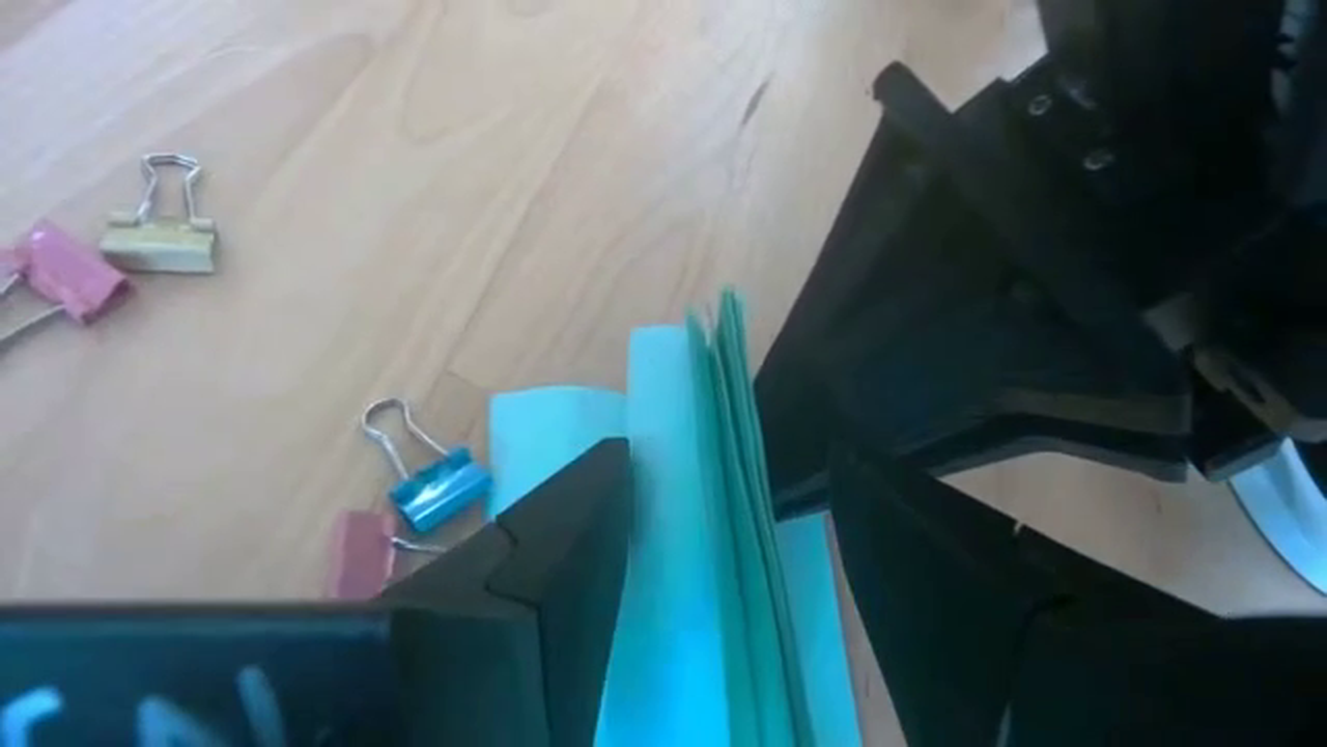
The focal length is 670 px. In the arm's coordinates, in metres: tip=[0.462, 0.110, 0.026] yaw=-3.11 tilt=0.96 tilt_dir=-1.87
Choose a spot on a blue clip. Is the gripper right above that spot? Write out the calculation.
Blue clip: pixel (436, 490)
Where the gripper would land: (691, 510)
Error right in the picture: about -0.042 m
Error up in the picture: about 0.001 m
Picture right, in the arm's axes = (cos(yaw), sin(yaw)) = (cos(-3.11), sin(-3.11)) = (-1.000, -0.032)
Picture up, in the arm's axes = (-sin(yaw), cos(yaw)) = (0.032, -1.000)
Move = error right * picture right + error up * picture up = -0.042 * (-1.000, -0.032) + 0.001 * (0.032, -1.000) = (0.042, 0.000) m
Target = tip + move = (0.462, 0.110) + (0.042, 0.000) = (0.504, 0.110) m
Length of the move = sqrt(0.042^2 + 0.000^2) = 0.042 m
Lined up (within 0.02 m)? 0.042 >= 0.02, so no
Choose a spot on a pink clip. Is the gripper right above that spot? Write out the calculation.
Pink clip: pixel (67, 270)
Where the gripper would land: (691, 510)
Error right in the picture: about -0.104 m
Error up in the picture: about 0.028 m
Picture right, in the arm's axes = (cos(yaw), sin(yaw)) = (cos(-3.11), sin(-3.11)) = (-1.000, -0.032)
Picture up, in the arm's axes = (-sin(yaw), cos(yaw)) = (0.032, -1.000)
Move = error right * picture right + error up * picture up = -0.104 * (-1.000, -0.032) + 0.028 * (0.032, -1.000) = (0.105, -0.025) m
Target = tip + move = (0.462, 0.110) + (0.105, -0.025) = (0.567, 0.085) m
Length of the move = sqrt(0.105^2 + (-0.025)^2) = 0.108 m
Lined up (within 0.02 m)? 0.108 >= 0.02, so no
